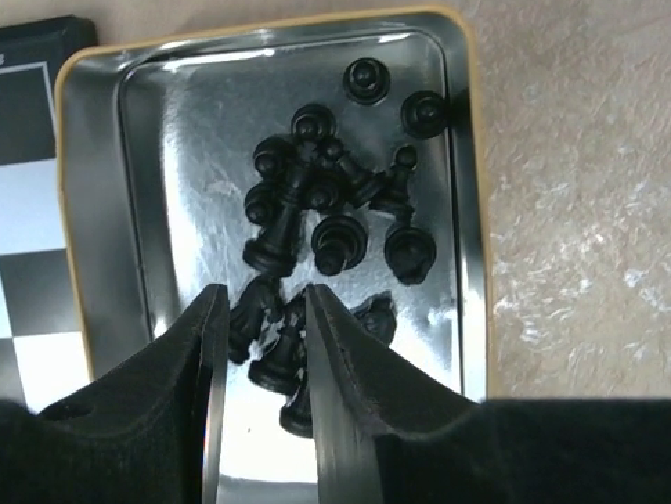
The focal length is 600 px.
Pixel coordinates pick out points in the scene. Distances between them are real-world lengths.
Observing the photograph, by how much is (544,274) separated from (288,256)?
8.9cm

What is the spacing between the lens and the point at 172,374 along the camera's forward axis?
87 mm

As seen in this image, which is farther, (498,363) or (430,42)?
(498,363)

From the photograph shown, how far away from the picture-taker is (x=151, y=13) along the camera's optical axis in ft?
0.662

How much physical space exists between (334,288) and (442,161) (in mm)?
58

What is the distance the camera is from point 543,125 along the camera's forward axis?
0.205 metres

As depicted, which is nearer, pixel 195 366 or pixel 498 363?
pixel 195 366

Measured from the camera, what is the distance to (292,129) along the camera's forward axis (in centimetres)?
19.5

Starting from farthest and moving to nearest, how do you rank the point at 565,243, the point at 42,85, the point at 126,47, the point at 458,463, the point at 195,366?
the point at 565,243, the point at 42,85, the point at 126,47, the point at 195,366, the point at 458,463

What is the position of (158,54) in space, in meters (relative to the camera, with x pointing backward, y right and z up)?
(-0.196, -0.060, 0.067)

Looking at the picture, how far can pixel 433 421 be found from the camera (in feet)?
0.236

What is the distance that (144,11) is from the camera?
0.661 feet

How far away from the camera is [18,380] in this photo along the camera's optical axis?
0.215 metres

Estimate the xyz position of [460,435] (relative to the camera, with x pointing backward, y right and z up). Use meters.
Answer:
(-0.041, 0.008, -0.012)

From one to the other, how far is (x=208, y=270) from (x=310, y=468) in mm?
86

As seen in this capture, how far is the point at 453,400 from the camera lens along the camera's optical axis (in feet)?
0.263

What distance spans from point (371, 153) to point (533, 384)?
101 mm

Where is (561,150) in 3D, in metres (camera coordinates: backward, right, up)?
(-0.207, 0.074, 0.034)

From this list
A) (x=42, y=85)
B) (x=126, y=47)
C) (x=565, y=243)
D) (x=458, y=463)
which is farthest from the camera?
(x=565, y=243)

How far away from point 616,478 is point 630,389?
213 mm

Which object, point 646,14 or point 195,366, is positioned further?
point 646,14

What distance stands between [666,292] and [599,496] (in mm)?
207

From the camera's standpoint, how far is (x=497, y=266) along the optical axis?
21.6 cm
